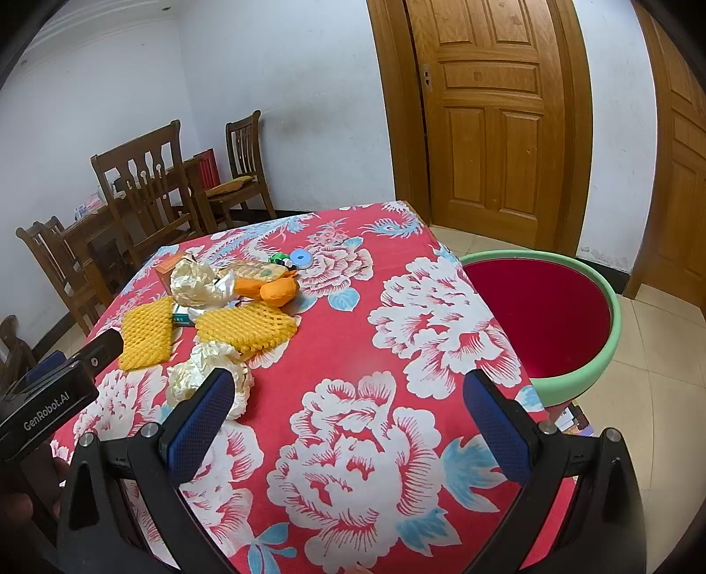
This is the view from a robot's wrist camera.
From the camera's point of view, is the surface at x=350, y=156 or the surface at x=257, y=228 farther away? Of the surface at x=257, y=228 and the surface at x=350, y=156, the more remote from the camera is the surface at x=350, y=156.
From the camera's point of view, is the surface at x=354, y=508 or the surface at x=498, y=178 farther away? Of the surface at x=498, y=178 and the surface at x=354, y=508, the more remote from the camera is the surface at x=498, y=178.
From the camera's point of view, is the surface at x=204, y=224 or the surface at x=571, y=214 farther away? Of the surface at x=571, y=214 and the surface at x=204, y=224, the more remote from the camera is the surface at x=204, y=224.
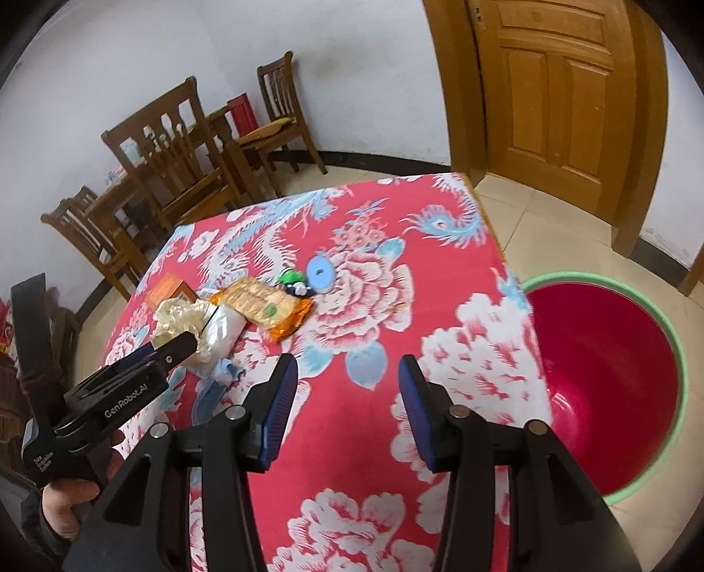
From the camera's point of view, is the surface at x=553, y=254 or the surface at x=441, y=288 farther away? Of the surface at x=441, y=288 and the surface at x=553, y=254, the more remote from the camera is the surface at x=553, y=254.
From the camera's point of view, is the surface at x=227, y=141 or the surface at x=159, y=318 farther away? Of the surface at x=159, y=318 and the surface at x=227, y=141, the more remote from the camera is the surface at x=227, y=141.
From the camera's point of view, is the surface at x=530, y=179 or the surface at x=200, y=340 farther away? Of the surface at x=200, y=340 and the surface at x=530, y=179, the more remote from the camera is the surface at x=530, y=179.
